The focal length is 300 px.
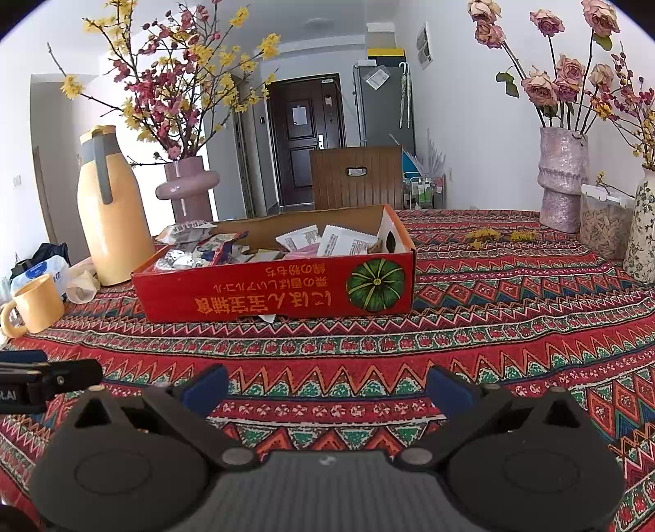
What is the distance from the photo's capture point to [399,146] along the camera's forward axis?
1.123 metres

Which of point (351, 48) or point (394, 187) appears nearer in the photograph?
point (394, 187)

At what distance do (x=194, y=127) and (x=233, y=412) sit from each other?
558mm

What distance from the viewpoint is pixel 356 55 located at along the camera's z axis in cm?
339.9

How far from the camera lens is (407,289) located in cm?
29.7

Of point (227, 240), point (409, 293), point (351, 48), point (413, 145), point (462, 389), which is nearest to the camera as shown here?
point (462, 389)

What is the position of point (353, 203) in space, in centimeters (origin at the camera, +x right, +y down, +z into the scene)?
(10.3, -38.9, 124.3)

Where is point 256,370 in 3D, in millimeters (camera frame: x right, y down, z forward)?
(-63, 66, 255)

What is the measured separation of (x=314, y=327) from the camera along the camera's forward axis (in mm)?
308

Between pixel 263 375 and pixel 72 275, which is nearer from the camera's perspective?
pixel 263 375

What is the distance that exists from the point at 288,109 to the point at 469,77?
144.71 inches

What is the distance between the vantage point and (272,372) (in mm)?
251

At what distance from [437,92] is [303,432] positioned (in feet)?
7.544

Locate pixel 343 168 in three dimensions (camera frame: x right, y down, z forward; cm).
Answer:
(6.2, -53.7, 121.0)

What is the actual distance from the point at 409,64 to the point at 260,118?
7.527ft

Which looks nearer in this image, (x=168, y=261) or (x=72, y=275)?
(x=168, y=261)

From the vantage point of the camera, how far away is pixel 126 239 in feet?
1.533

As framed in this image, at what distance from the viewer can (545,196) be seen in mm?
558

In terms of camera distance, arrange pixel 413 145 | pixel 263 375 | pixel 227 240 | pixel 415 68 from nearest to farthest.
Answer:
pixel 263 375 → pixel 227 240 → pixel 415 68 → pixel 413 145

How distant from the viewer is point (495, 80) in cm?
89.5

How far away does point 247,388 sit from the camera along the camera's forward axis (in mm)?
236

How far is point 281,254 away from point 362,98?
114.30 inches

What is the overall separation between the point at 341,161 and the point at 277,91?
3790 mm
